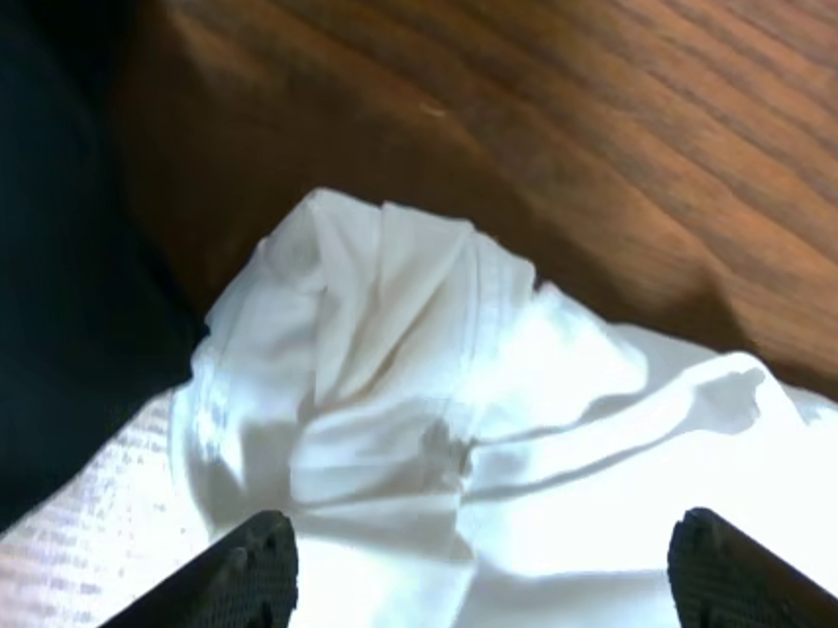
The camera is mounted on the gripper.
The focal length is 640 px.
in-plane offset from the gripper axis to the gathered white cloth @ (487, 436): 1mm right, 35mm down
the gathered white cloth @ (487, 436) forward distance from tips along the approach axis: 73mm
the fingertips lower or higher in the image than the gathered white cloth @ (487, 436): lower
